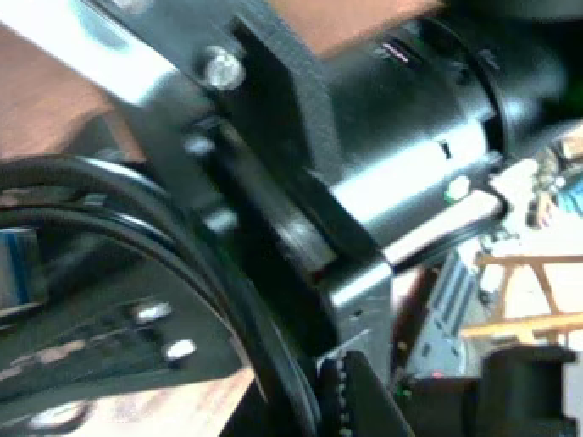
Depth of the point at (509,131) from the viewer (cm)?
14.3 centimetres

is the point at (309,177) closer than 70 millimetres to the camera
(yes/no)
no

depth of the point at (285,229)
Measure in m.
0.112 metres

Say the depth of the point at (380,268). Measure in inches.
4.4 inches

